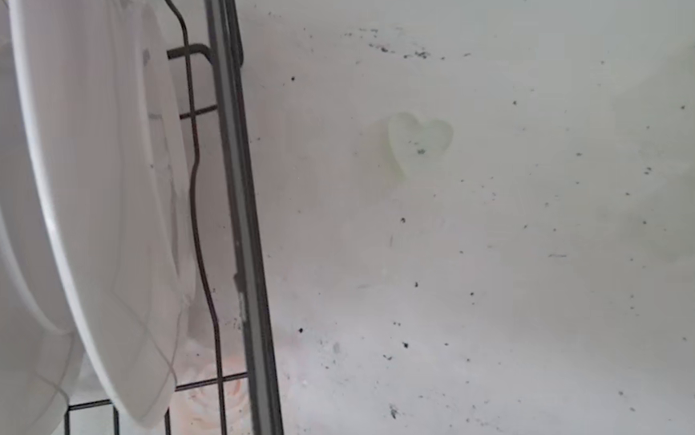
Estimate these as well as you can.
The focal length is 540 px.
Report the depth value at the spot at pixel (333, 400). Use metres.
0.251 m.
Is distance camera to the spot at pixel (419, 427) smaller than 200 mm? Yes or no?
No.
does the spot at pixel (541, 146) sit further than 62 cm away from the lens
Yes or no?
No.
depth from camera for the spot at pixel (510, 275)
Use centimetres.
27.2 cm.
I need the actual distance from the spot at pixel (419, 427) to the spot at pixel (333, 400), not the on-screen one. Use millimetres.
41 mm.
